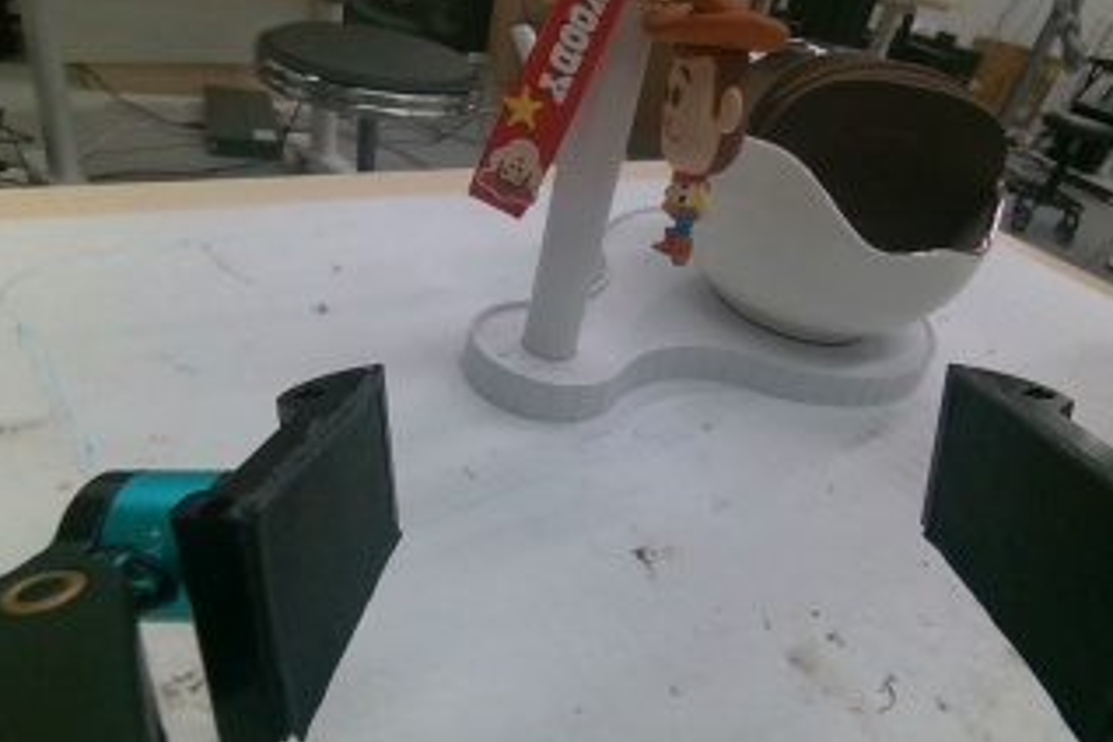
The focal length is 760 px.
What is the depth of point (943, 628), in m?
0.221
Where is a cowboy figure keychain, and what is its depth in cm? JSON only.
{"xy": [712, 29], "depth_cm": 18.9}
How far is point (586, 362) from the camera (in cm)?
27.0
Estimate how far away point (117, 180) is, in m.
1.590
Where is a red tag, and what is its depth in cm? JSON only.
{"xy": [540, 103], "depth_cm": 19.3}
